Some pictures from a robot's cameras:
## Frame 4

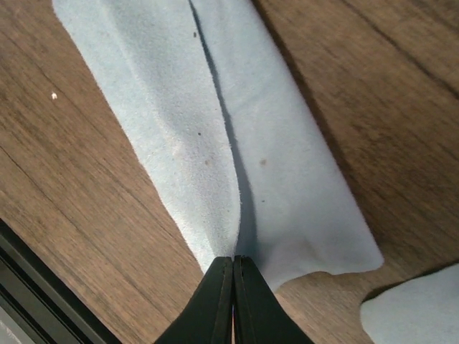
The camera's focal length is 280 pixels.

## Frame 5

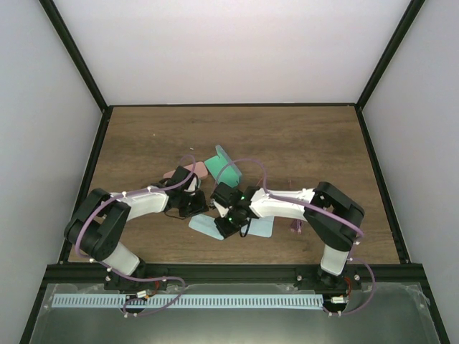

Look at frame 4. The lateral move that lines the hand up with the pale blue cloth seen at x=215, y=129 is 0.6 centimeters left.
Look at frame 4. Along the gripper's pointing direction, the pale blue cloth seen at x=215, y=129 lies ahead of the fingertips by 1.6 centimeters.
